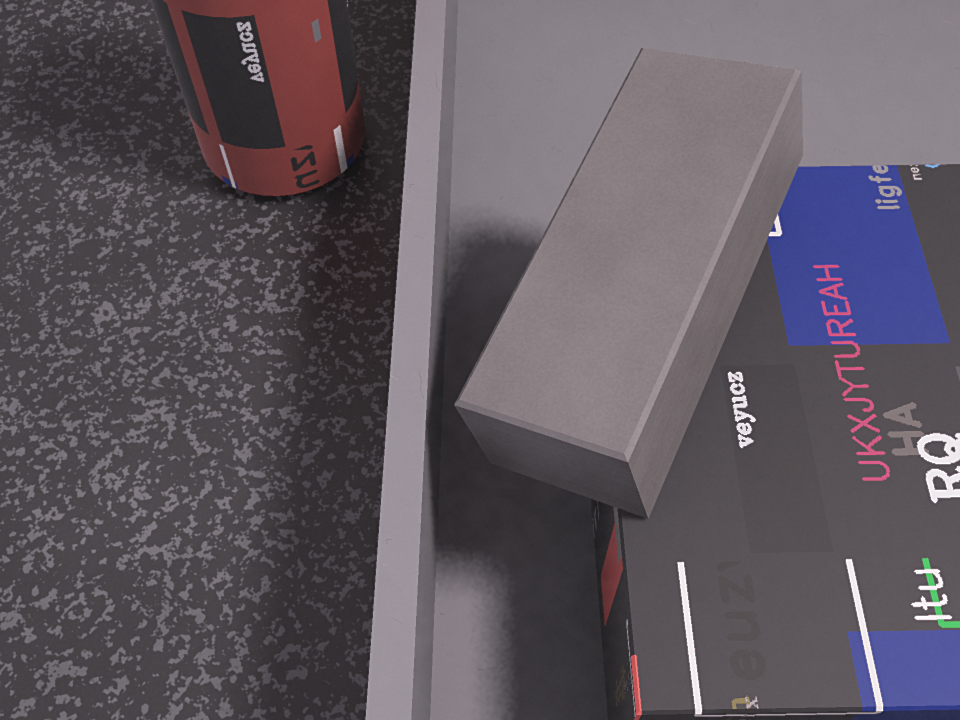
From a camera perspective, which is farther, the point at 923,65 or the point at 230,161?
the point at 923,65

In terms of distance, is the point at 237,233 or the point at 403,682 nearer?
the point at 403,682

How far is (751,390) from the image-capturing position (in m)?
0.283

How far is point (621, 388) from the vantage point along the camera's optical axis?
0.794 feet

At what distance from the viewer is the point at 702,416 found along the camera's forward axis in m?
0.279

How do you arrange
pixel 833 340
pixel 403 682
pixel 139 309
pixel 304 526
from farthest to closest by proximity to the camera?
pixel 139 309 > pixel 304 526 > pixel 833 340 > pixel 403 682

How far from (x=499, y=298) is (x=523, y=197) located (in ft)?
0.159

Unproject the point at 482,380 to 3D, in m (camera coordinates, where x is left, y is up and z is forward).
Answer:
(-0.001, -0.005, 0.254)

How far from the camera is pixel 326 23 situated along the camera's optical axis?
1.129 ft

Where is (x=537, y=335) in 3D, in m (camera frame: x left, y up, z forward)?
(-0.014, 0.006, 0.256)

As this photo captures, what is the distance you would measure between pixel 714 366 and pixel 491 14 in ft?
0.763

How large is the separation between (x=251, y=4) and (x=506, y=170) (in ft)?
0.402

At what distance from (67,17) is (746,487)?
365 millimetres

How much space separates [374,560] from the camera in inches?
12.73

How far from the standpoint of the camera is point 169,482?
33.8 centimetres

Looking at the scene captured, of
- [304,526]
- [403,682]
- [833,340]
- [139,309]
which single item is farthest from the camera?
[139,309]

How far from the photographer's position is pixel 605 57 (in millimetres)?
437

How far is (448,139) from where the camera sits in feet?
1.233

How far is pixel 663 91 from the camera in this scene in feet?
0.935

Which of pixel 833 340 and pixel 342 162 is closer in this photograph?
pixel 833 340

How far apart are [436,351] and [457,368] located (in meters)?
0.047

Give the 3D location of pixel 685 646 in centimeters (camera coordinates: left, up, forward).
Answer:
(-4.9, -6.8, 24.6)

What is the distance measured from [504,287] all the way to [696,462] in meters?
0.125
